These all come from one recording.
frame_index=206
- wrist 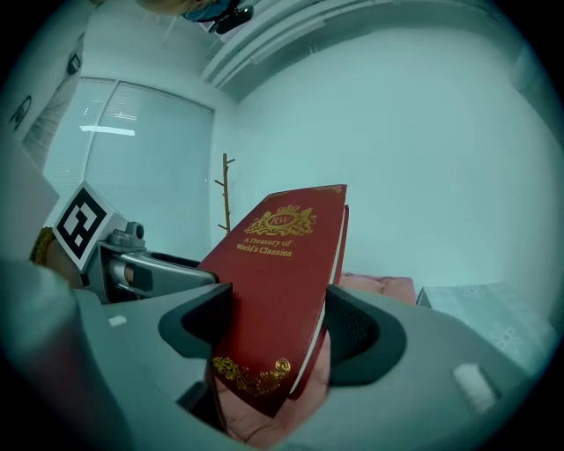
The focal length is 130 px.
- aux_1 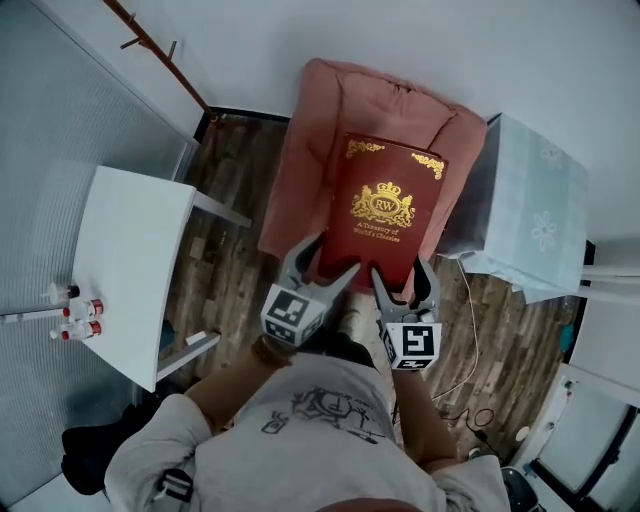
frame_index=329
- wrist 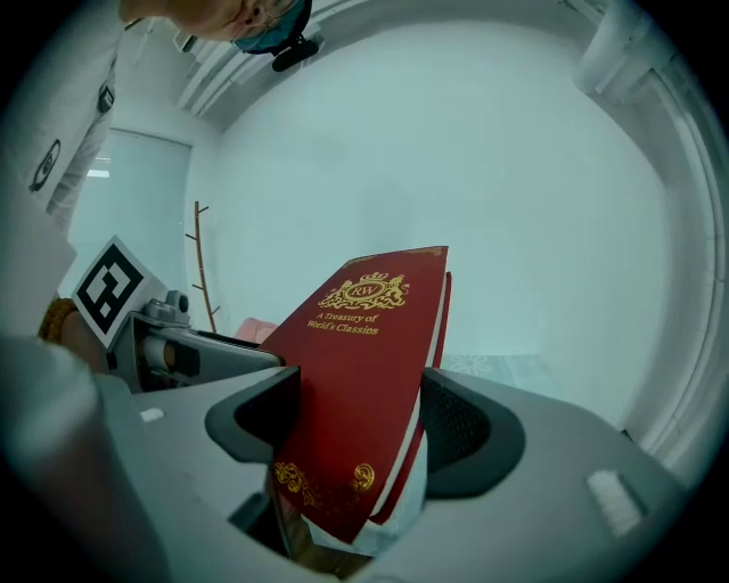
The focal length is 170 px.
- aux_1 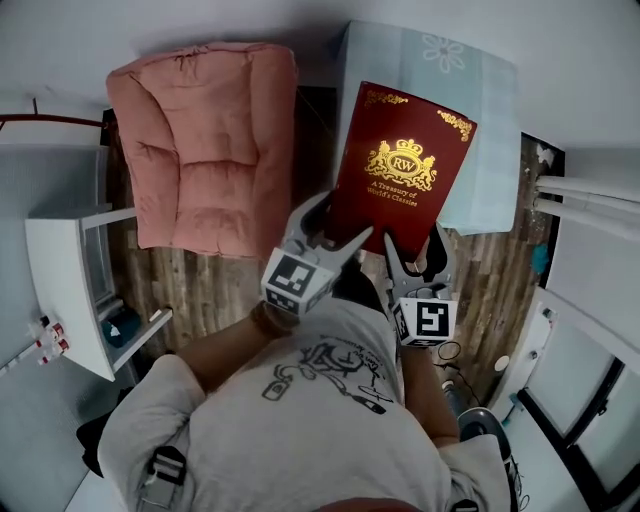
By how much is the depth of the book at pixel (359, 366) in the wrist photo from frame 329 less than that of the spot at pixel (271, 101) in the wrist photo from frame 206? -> 93.7 cm
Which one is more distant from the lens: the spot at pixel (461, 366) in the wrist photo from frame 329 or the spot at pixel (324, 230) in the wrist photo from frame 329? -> the spot at pixel (324, 230) in the wrist photo from frame 329
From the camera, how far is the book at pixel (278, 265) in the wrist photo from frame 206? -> 10.5 cm
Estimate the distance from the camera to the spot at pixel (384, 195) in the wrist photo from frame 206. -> 60.9 cm
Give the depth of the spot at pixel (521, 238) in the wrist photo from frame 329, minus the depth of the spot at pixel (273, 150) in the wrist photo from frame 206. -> -58.6 cm
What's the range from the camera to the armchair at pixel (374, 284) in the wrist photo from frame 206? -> 49.1 cm
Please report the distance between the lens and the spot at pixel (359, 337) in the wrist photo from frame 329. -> 11.3 cm
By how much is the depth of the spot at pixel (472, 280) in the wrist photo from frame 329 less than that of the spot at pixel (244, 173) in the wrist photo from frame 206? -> 74.0 cm
